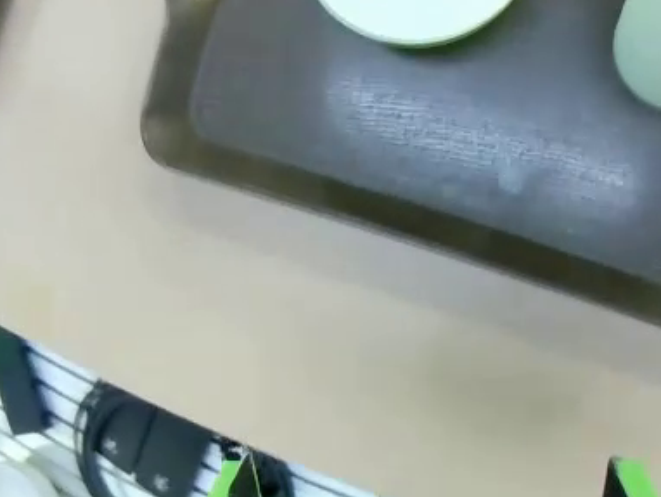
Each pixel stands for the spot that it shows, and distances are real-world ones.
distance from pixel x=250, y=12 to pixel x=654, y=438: 342 mm.
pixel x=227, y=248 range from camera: 377 mm.
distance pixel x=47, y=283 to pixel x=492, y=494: 333 mm.
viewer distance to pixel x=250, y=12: 351 mm.
